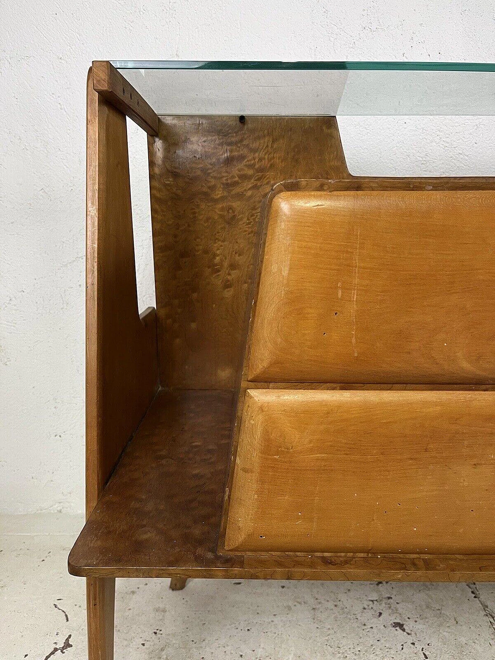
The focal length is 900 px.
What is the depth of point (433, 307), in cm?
83.0
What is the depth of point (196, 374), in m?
1.374
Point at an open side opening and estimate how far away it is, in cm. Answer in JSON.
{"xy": [141, 215], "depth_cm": 149.9}
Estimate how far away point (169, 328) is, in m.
1.360
